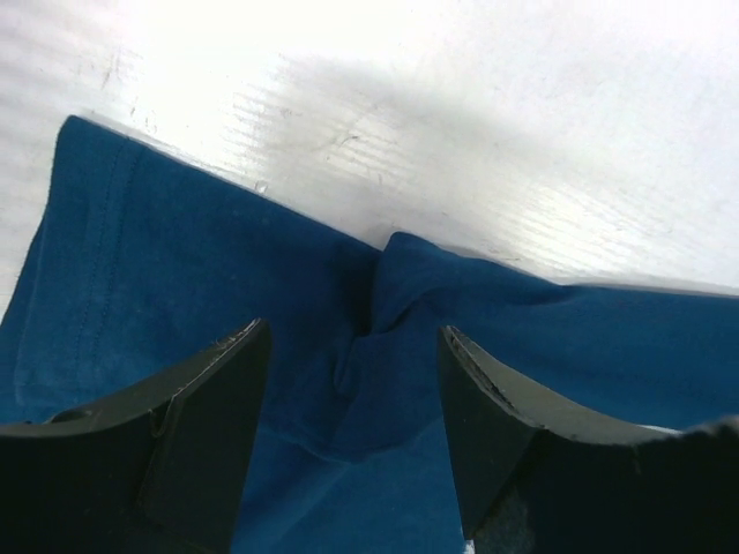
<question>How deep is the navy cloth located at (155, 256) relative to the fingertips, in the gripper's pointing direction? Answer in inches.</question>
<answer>1.4 in</answer>
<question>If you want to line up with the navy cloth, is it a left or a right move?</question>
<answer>Left</answer>
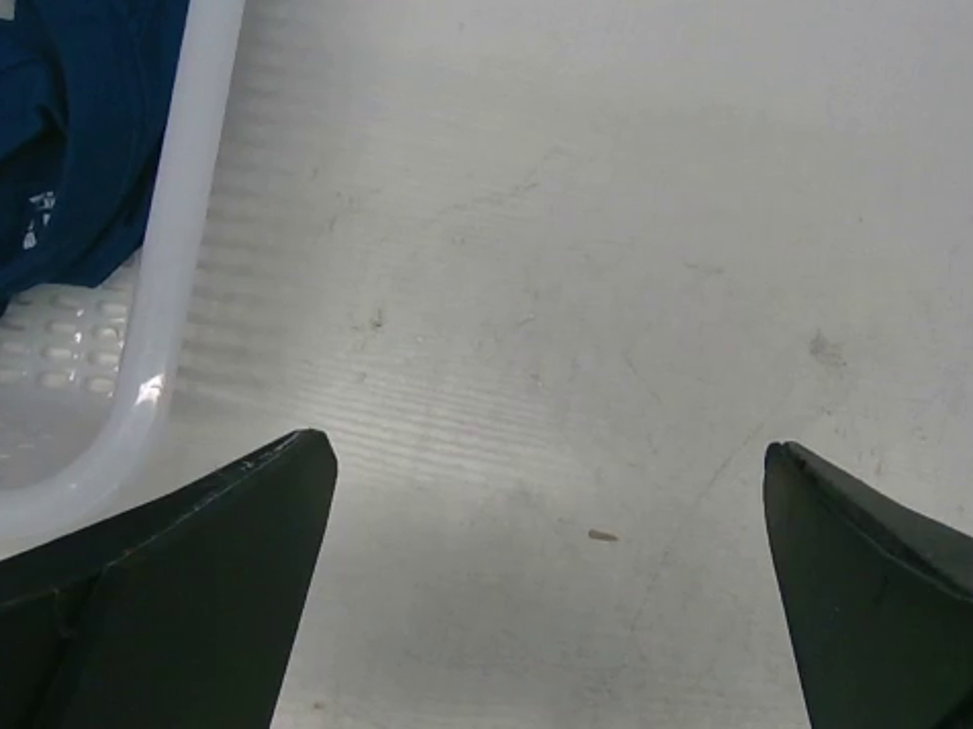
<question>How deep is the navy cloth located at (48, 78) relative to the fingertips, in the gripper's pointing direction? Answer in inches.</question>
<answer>6.0 in</answer>
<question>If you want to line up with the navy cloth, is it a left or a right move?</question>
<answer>Left</answer>
